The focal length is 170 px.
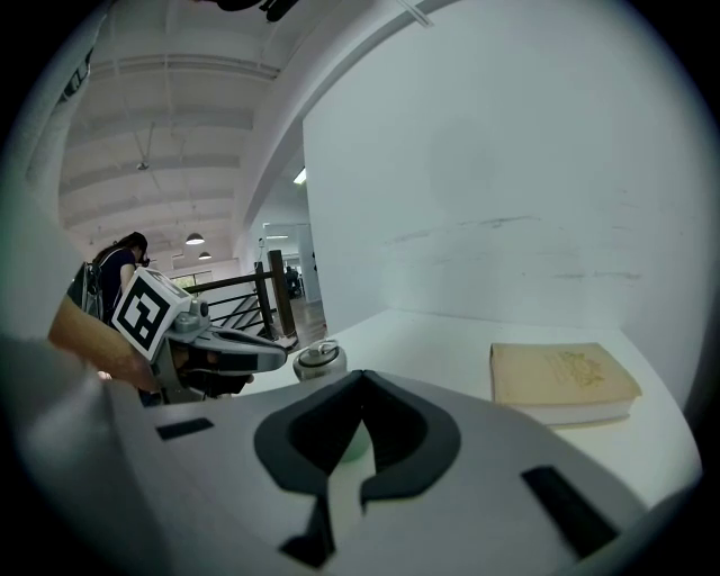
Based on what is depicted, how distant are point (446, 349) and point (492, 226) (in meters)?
0.35

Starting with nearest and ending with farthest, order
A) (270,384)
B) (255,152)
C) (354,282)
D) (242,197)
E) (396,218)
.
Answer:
(270,384), (396,218), (354,282), (255,152), (242,197)

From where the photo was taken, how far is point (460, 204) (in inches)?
17.10

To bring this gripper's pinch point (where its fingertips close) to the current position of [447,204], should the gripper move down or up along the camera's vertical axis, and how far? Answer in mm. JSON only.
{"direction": "up", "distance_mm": 317}

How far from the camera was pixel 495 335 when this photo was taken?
35.7 cm

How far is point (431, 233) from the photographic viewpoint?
523mm

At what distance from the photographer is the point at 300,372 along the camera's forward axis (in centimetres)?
13.8

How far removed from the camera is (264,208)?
3.81 metres

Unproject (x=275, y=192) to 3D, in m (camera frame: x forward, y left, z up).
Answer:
(3.782, 2.310, 2.517)

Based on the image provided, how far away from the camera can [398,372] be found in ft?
1.02

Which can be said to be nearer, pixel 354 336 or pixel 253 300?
pixel 354 336

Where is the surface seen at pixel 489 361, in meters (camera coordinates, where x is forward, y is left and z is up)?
(0.277, -0.251, -0.144)

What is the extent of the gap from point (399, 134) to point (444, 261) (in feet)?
1.68

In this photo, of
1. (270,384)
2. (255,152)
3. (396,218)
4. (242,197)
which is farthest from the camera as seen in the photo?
(242,197)

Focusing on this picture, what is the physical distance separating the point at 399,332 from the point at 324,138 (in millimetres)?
1128

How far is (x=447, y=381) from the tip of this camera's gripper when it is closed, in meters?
0.24

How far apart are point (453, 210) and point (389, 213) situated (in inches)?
9.73

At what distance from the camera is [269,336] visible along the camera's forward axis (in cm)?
205.2

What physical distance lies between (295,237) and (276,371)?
16.131 feet

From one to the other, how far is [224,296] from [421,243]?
2.33m

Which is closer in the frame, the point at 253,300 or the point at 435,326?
the point at 435,326

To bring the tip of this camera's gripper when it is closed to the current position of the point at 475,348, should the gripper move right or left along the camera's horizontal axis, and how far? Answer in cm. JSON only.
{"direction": "right", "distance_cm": 26.0}

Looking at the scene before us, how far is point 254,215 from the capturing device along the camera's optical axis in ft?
8.97

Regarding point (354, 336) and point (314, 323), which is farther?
point (314, 323)

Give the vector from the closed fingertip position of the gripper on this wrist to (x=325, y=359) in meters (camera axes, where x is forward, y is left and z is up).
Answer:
(0.038, 0.027, -0.010)

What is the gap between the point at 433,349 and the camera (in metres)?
0.37

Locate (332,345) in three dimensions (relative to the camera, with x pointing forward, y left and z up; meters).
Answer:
(0.167, 0.032, -0.058)
